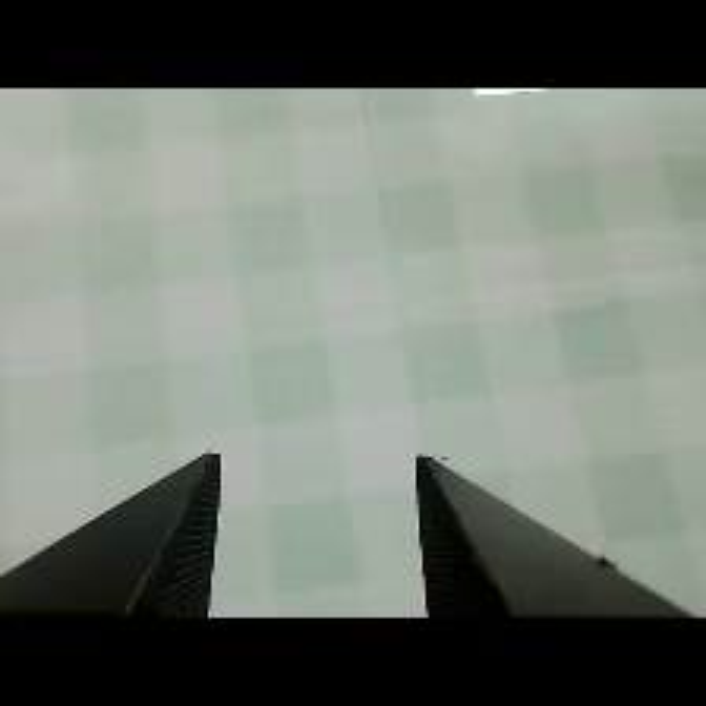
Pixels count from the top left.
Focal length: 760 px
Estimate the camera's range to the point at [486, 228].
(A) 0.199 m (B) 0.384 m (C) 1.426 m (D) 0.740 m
B
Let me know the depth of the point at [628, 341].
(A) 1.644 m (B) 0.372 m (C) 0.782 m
B
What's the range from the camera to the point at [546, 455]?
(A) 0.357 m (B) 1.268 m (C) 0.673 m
A
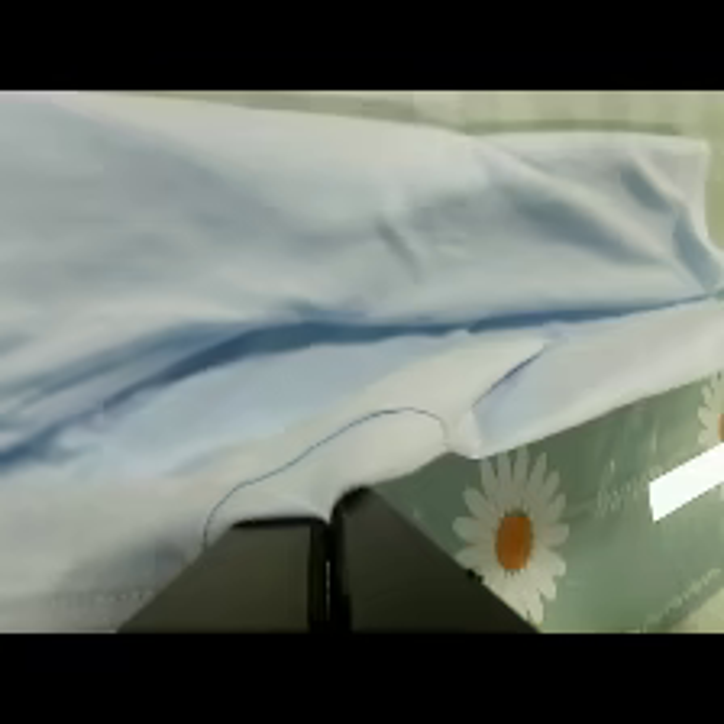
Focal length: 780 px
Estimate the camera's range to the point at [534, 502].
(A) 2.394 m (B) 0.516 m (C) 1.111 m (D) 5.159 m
B
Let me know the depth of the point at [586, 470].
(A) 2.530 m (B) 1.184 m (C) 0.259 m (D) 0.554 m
D
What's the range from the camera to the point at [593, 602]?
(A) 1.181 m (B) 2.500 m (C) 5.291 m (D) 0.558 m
D
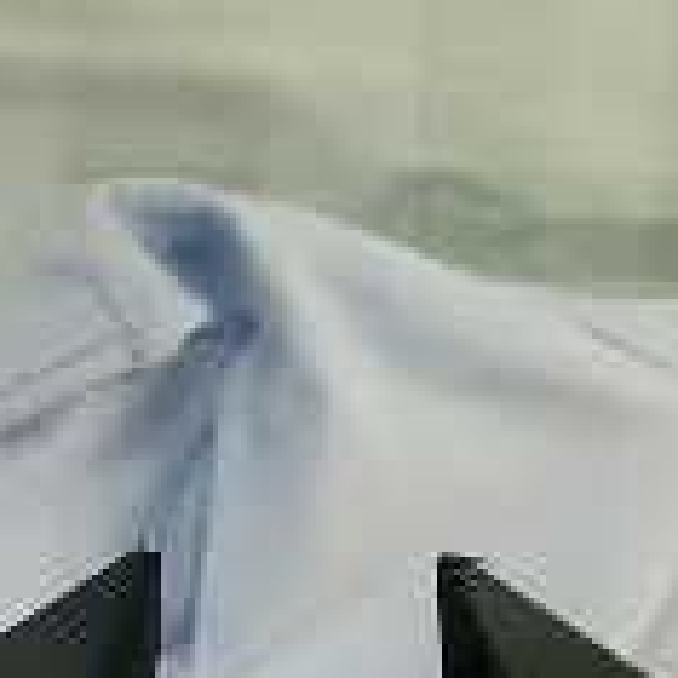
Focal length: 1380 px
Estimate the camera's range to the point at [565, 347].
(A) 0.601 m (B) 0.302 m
B
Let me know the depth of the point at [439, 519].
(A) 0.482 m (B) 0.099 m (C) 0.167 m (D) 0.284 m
D
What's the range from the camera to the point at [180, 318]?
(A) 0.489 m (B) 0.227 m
B
